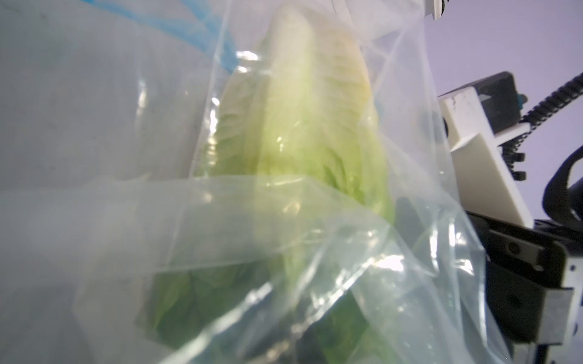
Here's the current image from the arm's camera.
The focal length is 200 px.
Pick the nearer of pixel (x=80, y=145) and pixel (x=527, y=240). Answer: pixel (x=80, y=145)
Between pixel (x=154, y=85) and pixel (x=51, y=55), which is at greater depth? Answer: pixel (x=154, y=85)
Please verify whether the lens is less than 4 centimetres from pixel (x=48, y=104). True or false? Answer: false
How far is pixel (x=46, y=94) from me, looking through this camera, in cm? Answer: 7.1 centimetres
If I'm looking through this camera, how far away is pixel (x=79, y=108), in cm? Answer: 7.7 centimetres
